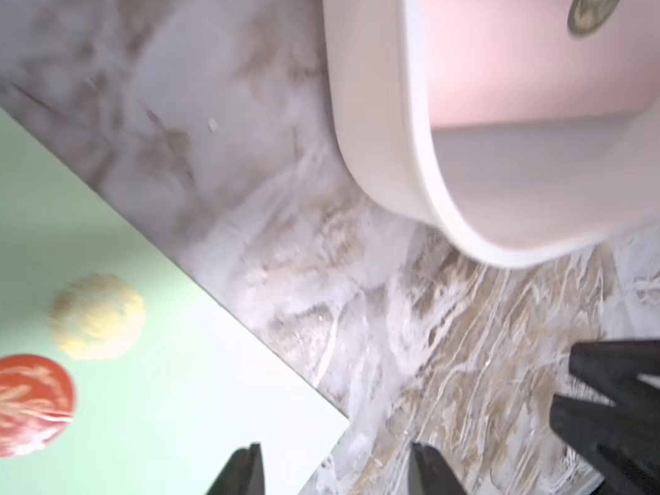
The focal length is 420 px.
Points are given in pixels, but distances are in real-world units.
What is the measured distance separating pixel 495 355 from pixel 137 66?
21.2 cm

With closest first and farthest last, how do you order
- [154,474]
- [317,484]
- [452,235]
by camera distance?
[452,235]
[154,474]
[317,484]

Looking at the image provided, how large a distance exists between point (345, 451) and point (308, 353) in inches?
2.03

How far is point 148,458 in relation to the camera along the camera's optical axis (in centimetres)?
14.8

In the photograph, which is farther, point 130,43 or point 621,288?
point 621,288

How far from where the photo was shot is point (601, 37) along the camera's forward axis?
7.20 inches

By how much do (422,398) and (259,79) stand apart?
15.7 centimetres

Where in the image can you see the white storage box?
[368,69]

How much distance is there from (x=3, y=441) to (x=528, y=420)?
0.847 ft

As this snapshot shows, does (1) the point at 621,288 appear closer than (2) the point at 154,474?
No

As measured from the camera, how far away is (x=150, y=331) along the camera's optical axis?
0.460 feet

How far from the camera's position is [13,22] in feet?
0.355

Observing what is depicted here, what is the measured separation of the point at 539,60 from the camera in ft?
0.583

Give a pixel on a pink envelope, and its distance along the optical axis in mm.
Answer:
[524, 4], 155 mm

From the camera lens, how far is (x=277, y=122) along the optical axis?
0.483ft

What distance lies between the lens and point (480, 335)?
0.222 m

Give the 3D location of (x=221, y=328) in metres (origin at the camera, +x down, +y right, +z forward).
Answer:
(0.027, -0.039, 0.152)

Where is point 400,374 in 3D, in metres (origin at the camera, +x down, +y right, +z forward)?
(0.056, 0.034, 0.200)

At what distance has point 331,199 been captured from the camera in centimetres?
16.4
